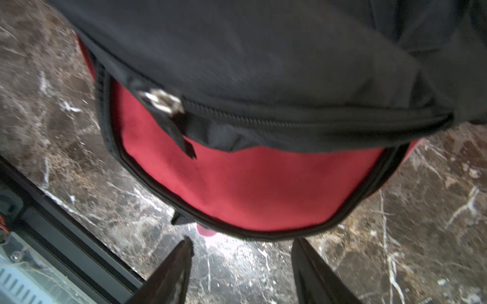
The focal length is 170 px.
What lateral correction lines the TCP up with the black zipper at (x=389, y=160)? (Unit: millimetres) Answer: Approximately 144 millimetres right.
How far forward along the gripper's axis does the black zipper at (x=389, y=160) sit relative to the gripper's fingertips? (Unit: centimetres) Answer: Roughly 8.5 centimetres.
